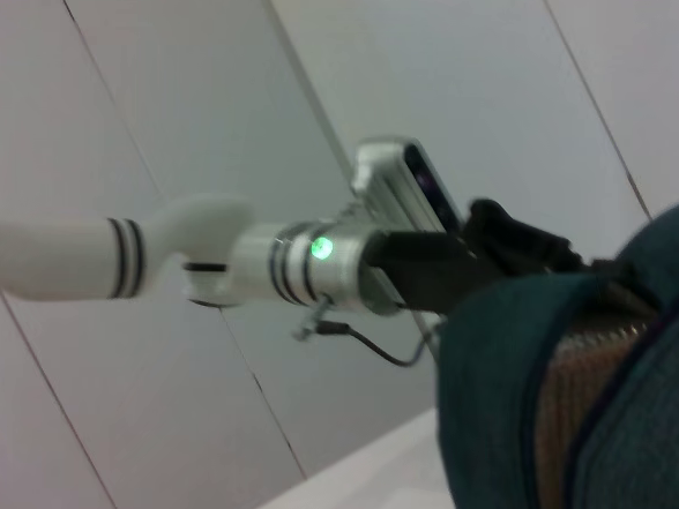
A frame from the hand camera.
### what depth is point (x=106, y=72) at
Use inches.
53.8 inches

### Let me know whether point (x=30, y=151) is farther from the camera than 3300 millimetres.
No

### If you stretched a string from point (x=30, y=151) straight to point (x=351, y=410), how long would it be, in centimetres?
78.8 centimetres

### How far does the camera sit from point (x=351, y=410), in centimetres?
132.9 centimetres

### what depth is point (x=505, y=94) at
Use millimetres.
757 millimetres

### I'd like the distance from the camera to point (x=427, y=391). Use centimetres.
132.6 centimetres

